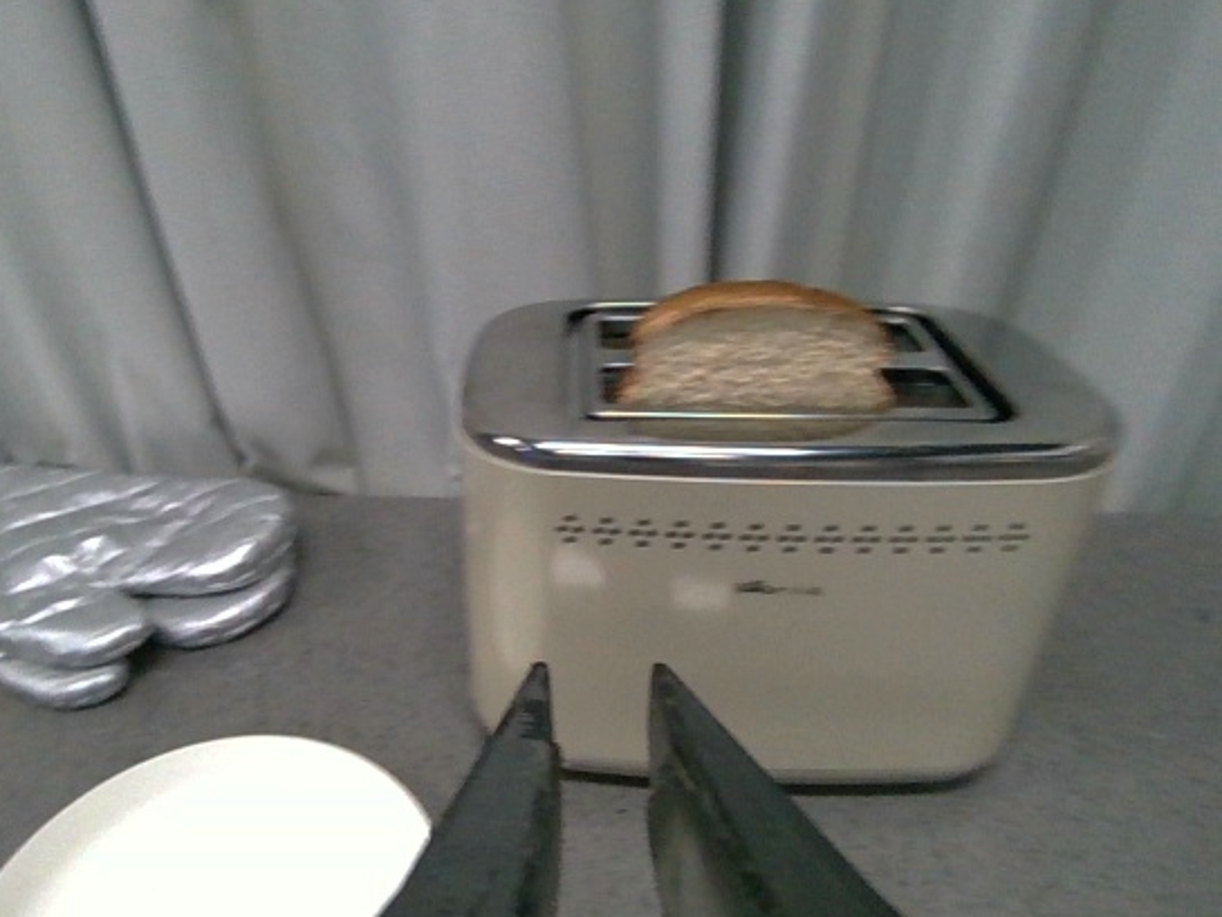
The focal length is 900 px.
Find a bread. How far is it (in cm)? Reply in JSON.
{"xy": [736, 346], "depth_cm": 32.7}
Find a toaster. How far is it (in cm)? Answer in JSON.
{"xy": [850, 581], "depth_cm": 33.2}
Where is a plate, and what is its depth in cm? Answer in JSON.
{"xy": [218, 873], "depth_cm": 37.2}
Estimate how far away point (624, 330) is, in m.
0.411
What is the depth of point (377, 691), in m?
0.465
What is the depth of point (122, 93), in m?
0.470
